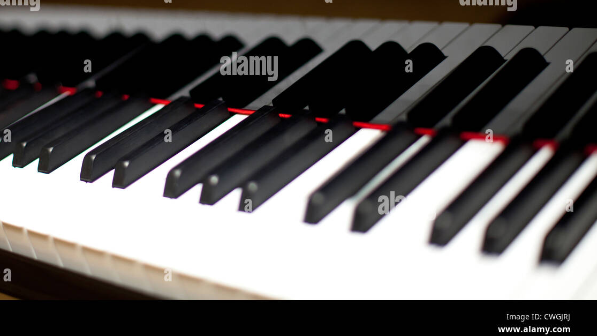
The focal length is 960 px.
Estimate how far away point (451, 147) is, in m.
0.465
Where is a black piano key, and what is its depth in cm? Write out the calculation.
Location: (169, 143)
Opposite edges: (112, 184), (225, 104)
Span in pixels = √((225 - 112)² + (184 - 104)²) = 138 px
True span ≈ 7.4 cm
Depth = focal length × true span / span in pixels = 960 × 7.4 / 138 = 51.5 cm
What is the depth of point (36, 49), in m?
0.649
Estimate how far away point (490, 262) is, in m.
0.399
